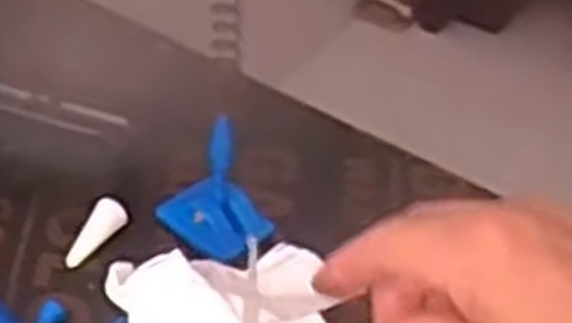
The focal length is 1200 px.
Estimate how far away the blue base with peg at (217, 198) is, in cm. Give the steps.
Edges: (230, 120), (160, 224)
Real span: about 5.4 cm
Apparent span = sqrt((230 - 160)^2 + (224 - 120)^2) = 125 px
Depth = focal length * real span / apparent span = 1200 * 5.4 / 125 = 51.8 cm
